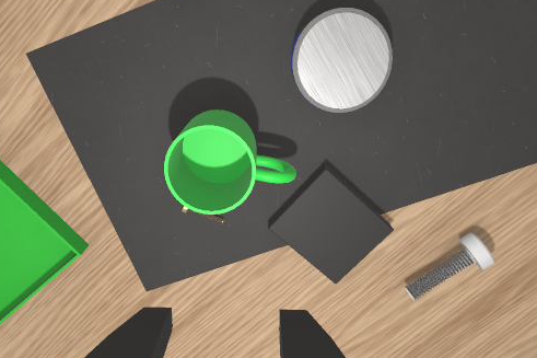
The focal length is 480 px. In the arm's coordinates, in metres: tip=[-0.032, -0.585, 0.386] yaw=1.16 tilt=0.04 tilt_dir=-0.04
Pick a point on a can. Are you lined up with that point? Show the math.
Can: at (341, 59)
Where the gripper would land: (248, 119)
Error right in the picture ≈ 0.078 m
Error up in the picture ≈ 0.056 m
Picture right, in the arm's axes = (cos(yaw), sin(yaw)) = (cos(1.16), sin(1.16)) = (0.399, 0.917)
Picture up, in the arm's axes = (-sin(yaw), cos(yaw)) = (-0.917, 0.399)
Move = error right × picture right + error up × picture up = 0.078 × (0.399, 0.917) + 0.056 × (-0.917, 0.399) = (-0.020, 0.094) m
New position = tip + move = (-0.032, -0.585) + (-0.020, 0.094) = (-0.052, -0.491) m
Distance to move = √((-0.020)² + 0.094²) = 0.096 m
Lined up (within 0.02 m)? 0.096 ≥ 0.02, so no
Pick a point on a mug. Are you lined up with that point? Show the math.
Mug: at (218, 163)
Where the gripper would land: (248, 119)
Error right in the picture ≈ -0.029 m
Error up in the picture ≈ -0.043 m
Picture right, in the arm's axes = (cos(yaw), sin(yaw)) = (cos(1.16), sin(1.16)) = (0.399, 0.917)
Picture up, in the arm's axes = (-sin(yaw), cos(yaw)) = (-0.917, 0.399)
Move = error right × picture right + error up × picture up = -0.029 × (0.399, 0.917) + (-0.043) × (-0.917, 0.399) = (0.028, -0.044) m
New position = tip + move = (-0.032, -0.585) + (0.028, -0.044) = (-0.004, -0.629) m
Distance to move = √(0.028² + (-0.044)²) = 0.052 m
Lined up (within 0.02 m)? 0.052 ≥ 0.02, so no
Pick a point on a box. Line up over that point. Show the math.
Box: at (329, 224)
Where the gripper would land: (248, 119)
Error right in the picture ≈ 0.081 m
Error up in the picture ≈ -0.099 m
Picture right, in the arm's axes = (cos(yaw), sin(yaw)) = (cos(1.16), sin(1.16)) = (0.399, 0.917)
Picture up, in the arm's axes = (-sin(yaw), cos(yaw)) = (-0.917, 0.399)
Move = error right × picture right + error up × picture up = 0.081 × (0.399, 0.917) + (-0.099) × (-0.917, 0.399) = (0.123, 0.035) m
New position = tip + move = (-0.032, -0.585) + (0.123, 0.035) = (0.091, -0.550) m
Distance to move = √(0.123² + 0.035²) = 0.128 m
Lined up before moving (within 0.02 m)? 0.128 ≥ 0.02, so no
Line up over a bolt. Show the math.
Bolt: at (210, 217)
Where the gripper would land: (248, 119)
Error right in the picture ≈ -0.038 m
Error up in the picture ≈ -0.098 m
Picture right, in the arm's axes = (cos(yaw), sin(yaw)) = (cos(1.16), sin(1.16)) = (0.399, 0.917)
Picture up, in the arm's axes = (-sin(yaw), cos(yaw)) = (-0.917, 0.399)
Move = error right × picture right + error up × picture up = -0.038 × (0.399, 0.917) + (-0.098) × (-0.917, 0.399) = (0.075, -0.074) m
New position = tip + move = (-0.032, -0.585) + (0.075, -0.074) = (0.043, -0.659) m
Distance to move = √(0.075² + (-0.074)²) = 0.105 m
Lined up before moving (within 0.02 m)? 0.105 ≥ 0.02, so no
